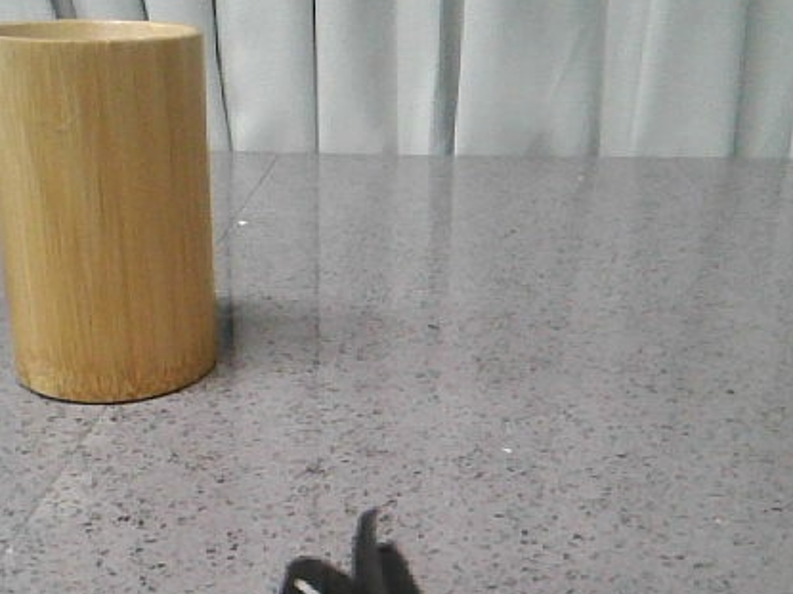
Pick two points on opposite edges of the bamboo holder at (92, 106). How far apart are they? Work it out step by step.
True size ≈ 14.8 cm
Edges: (84, 22), (102, 401)
Apparent size = √((102 − 84)² + (401 − 22)²) = 379 px
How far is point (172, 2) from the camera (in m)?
0.72
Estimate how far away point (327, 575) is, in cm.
10.6
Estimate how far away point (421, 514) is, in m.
0.29
